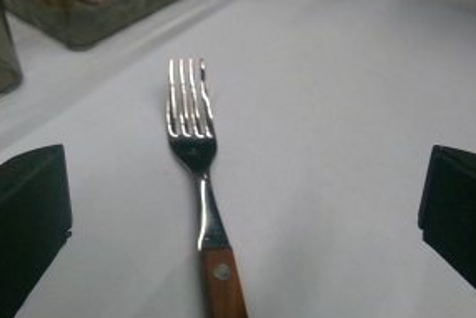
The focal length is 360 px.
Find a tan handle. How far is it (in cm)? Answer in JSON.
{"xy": [227, 317], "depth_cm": 12.1}
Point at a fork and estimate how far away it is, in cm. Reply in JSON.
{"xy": [190, 119], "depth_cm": 19.7}
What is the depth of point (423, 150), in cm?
20.7
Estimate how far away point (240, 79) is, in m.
0.23
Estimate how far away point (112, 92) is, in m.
0.20
